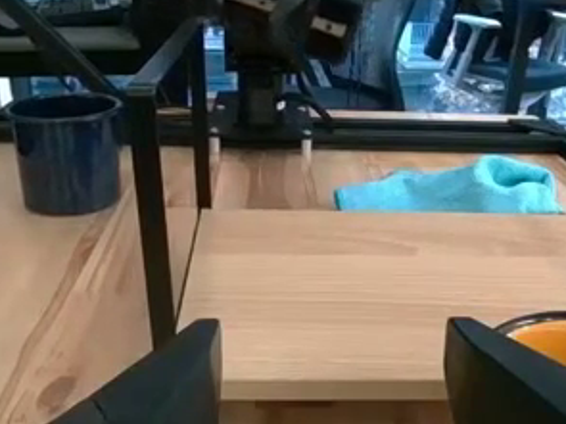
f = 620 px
What distance is there between the spot at (215, 288) and the spot at (252, 407)? (in millimeters) about 70mm
Tell me how far it is between the spot at (394, 269) and the spot at (154, 277). (in millimeters) about 177mm
The spot at (359, 229) from the spot at (382, 394), distance? (in millimeters) about 168mm
please estimate depth for the spot at (394, 269)
(in millimeters) about 383mm
What's the distance from my viewpoint to the spot at (215, 288)? (in millimeters) about 356mm
